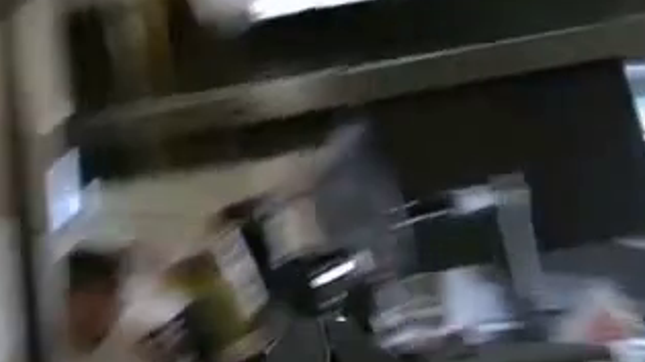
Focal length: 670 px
[request] Roughly how far is point (465, 58) from point (619, 62) in the actual scene?
1: 120 cm
2: 76 cm
[reply] 2: 76 cm
[request] Find the depth of point (582, 97).
1: 972 cm
2: 330 cm
3: 566 cm
4: 1669 cm
[reply] 2: 330 cm
[request] Please determine how far apart point (506, 213) and point (574, 260) are.
1: 38 cm
2: 22 cm
[reply] 1: 38 cm
[request] In this image, is point (506, 213) over 200 cm away from the camera?
1: No
2: Yes
[reply] 2: Yes
[request] What's the z-distance of point (553, 58) from the camera?
1: 525 cm
2: 1436 cm
3: 868 cm
4: 318 cm
[reply] 4: 318 cm
[request] Could you estimate how far point (574, 260) is from the camera?
1: 308 cm
2: 159 cm
3: 598 cm
[reply] 1: 308 cm
